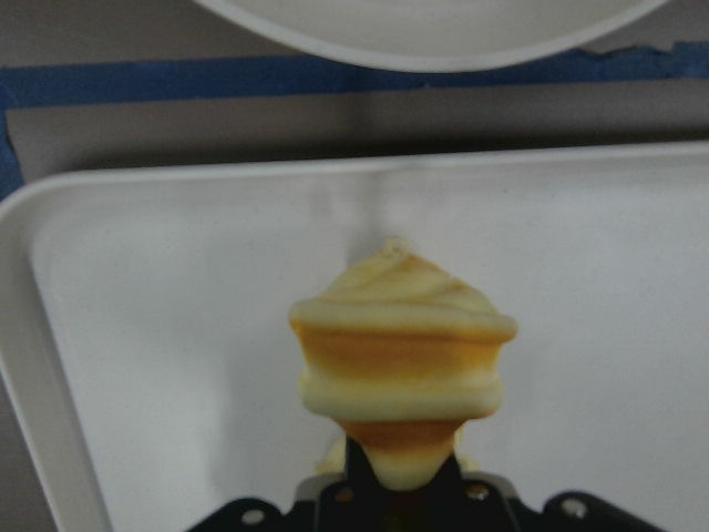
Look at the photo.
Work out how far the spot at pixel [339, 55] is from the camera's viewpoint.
Approximately 10.9 centimetres.
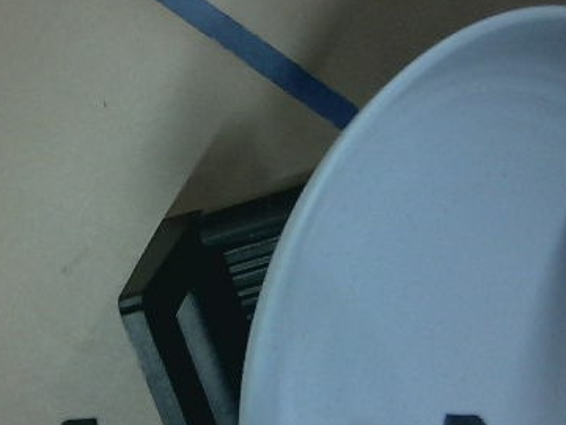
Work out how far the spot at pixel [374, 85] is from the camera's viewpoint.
Approximately 25.5 centimetres.
